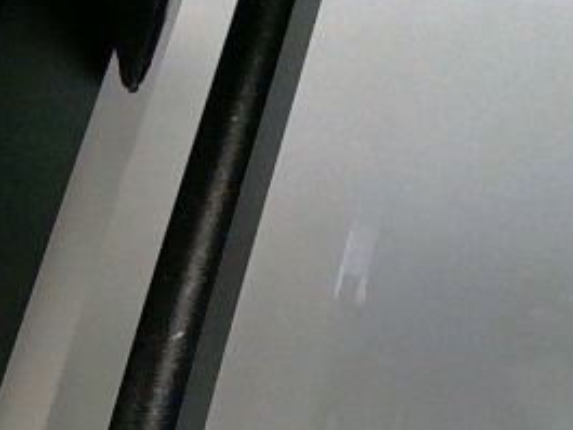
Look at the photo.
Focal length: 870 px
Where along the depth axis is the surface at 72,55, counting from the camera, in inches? 4.6 inches
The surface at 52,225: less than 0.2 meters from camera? yep
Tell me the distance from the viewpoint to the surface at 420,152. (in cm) 28.8 centimeters
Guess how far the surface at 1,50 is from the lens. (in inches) 4.0 inches
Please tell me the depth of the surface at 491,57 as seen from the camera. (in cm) 29.9 centimeters
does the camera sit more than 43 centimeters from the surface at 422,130 nope
